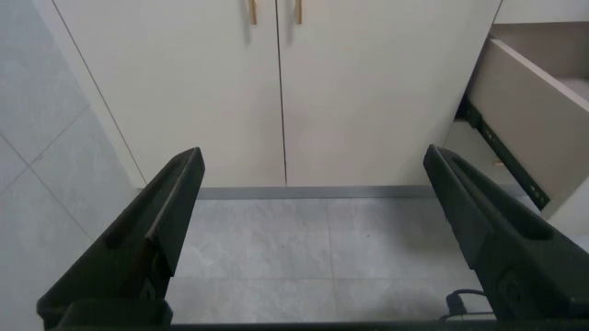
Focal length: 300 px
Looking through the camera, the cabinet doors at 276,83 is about 67.8 cm away.
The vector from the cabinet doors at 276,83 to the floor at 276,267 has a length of 51.2 cm.
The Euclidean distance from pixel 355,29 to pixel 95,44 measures 53.6 cm.
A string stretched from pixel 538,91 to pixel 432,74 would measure 21.2 cm.
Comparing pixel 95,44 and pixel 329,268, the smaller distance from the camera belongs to pixel 95,44.
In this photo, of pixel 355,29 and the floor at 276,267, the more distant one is the floor at 276,267.
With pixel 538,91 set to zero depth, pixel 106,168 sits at 26.3 cm.
